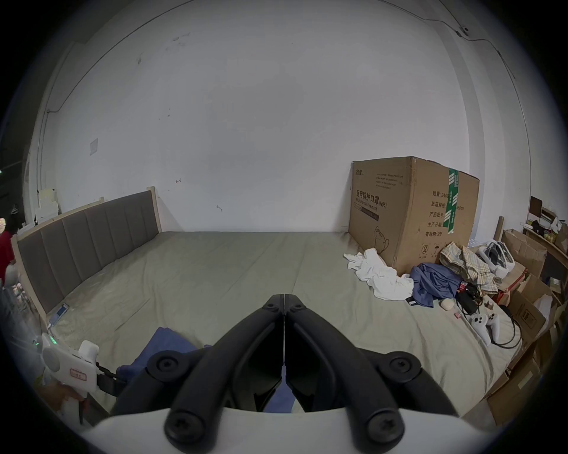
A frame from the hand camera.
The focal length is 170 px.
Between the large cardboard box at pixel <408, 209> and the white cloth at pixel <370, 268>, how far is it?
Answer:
28.2 cm
